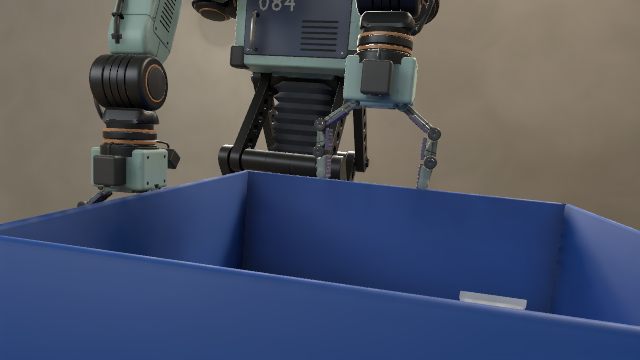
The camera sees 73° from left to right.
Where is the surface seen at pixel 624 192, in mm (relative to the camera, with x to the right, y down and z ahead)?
(1486, 61, 2096)

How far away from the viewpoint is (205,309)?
0.694ft

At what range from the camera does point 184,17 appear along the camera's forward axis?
238.9cm

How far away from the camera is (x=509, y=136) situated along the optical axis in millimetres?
2161

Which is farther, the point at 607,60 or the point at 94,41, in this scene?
the point at 94,41

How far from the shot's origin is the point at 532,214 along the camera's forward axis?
609 mm

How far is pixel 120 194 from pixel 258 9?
2.033 m

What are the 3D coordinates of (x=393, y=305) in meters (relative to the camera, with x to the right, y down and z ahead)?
(0.033, 0.057, 0.195)

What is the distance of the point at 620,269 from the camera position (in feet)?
1.460

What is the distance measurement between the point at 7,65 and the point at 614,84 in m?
3.361

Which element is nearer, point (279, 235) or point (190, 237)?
point (190, 237)

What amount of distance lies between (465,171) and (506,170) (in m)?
0.199

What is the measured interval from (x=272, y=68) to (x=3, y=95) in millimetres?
2534

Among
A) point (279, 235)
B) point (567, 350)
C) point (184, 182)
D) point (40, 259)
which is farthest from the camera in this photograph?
point (184, 182)

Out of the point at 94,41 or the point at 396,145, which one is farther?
the point at 94,41

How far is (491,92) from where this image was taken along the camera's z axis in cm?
215.5

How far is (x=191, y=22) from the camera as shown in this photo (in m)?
2.385

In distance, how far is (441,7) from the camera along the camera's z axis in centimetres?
215.7

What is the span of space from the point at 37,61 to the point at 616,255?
3019 millimetres

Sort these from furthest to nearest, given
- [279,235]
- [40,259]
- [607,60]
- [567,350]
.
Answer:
[607,60], [279,235], [40,259], [567,350]

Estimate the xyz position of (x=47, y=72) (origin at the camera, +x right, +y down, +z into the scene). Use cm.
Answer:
(-162.8, -64.2, 256.6)

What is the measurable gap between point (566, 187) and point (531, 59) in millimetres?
657

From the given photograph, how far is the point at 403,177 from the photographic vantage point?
89.34 inches
